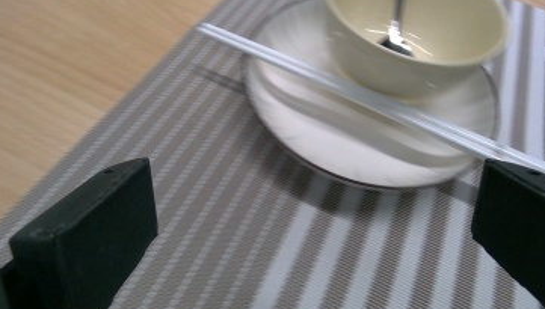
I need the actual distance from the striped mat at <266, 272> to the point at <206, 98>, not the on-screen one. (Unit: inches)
About 5.2 in

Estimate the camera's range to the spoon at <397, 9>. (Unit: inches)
About 9.6 in

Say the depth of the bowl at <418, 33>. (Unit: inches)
About 9.6 in

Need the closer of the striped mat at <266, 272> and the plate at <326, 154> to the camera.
The striped mat

